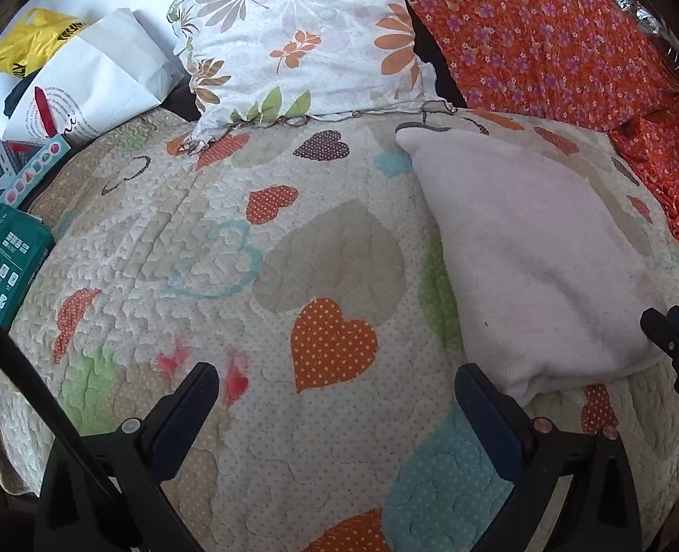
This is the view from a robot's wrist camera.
**Which is nearer to the camera, would you say: the spot at (x=482, y=454) or the white floral pillow seen at (x=305, y=52)? Tell me briefly.**
The spot at (x=482, y=454), by the look of it.

**Range to the spot at (x=555, y=152), in inches? Answer in a sentence.**
The spot at (x=555, y=152) sits about 11.7 in away.

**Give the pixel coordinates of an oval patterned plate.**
I can't tell, because I don't see any oval patterned plate.

